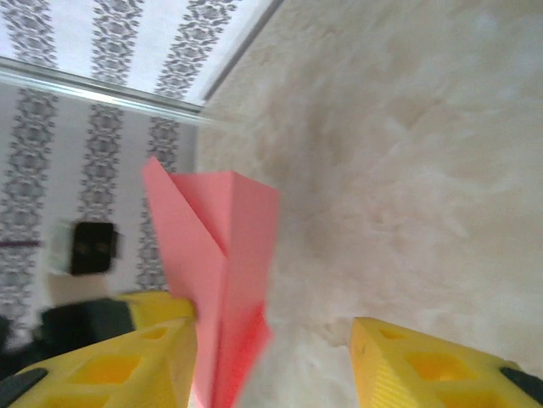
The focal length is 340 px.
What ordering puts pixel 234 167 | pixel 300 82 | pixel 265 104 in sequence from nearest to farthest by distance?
pixel 300 82 < pixel 265 104 < pixel 234 167

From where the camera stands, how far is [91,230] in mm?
253

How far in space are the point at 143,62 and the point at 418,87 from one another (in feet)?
1.993

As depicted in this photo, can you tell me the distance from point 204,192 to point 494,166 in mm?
187

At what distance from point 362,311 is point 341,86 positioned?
0.707 ft

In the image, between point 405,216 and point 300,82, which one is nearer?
point 405,216

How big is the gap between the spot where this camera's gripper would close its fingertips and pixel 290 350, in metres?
0.301

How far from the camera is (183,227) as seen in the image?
230mm

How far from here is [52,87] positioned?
2.364 ft

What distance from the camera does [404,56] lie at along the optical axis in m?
0.266

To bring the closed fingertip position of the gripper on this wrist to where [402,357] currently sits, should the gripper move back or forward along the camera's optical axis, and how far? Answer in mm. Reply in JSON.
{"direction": "back", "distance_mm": 25}

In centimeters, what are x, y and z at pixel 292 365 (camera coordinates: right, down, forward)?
(2.2, 17.1, 36.1)

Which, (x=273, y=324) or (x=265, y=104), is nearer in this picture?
(x=273, y=324)

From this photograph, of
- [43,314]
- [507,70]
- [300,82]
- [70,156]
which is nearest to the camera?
[507,70]

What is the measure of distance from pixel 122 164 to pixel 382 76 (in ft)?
2.194

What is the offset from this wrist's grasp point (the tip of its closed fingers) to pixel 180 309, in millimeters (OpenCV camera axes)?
(-60, 31, 122)

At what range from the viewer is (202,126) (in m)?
0.780

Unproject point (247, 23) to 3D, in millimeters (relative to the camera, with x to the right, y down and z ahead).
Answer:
(-42, -314, 565)

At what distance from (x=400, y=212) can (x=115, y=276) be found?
0.675 m

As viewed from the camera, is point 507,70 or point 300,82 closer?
point 507,70

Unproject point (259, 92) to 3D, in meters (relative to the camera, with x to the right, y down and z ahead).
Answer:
(-0.019, -0.176, 0.510)

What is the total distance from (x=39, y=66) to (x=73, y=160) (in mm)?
203

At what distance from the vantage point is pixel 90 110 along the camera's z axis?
76.7 centimetres

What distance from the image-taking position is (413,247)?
241mm

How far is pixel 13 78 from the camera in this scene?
2.265 ft

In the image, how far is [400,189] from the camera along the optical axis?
0.257 meters

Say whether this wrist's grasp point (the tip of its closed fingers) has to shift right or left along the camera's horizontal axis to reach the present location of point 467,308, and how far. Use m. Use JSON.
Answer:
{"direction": "right", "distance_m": 0.119}
